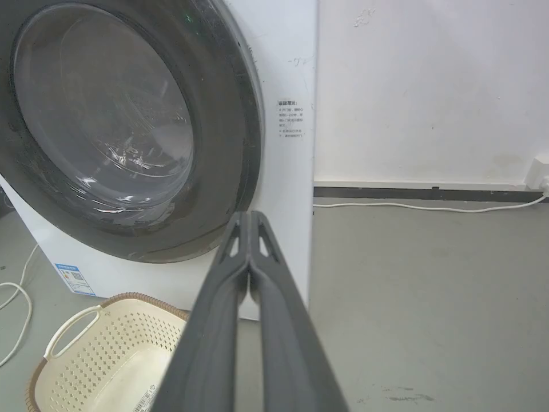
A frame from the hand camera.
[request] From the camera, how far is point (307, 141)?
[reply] 36.0 centimeters.
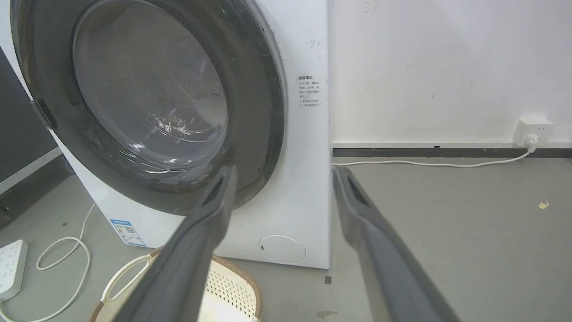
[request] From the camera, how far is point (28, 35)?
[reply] 35.2 centimeters.
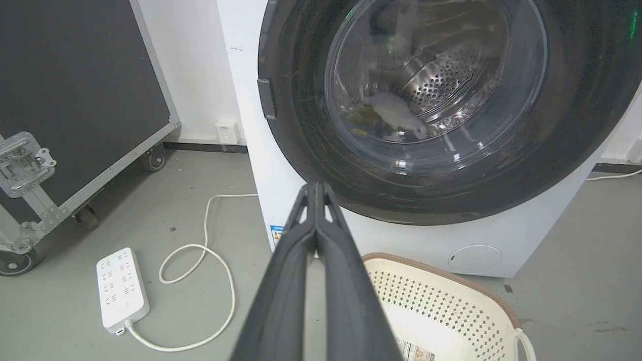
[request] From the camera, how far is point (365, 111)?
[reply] 43.2 centimeters.
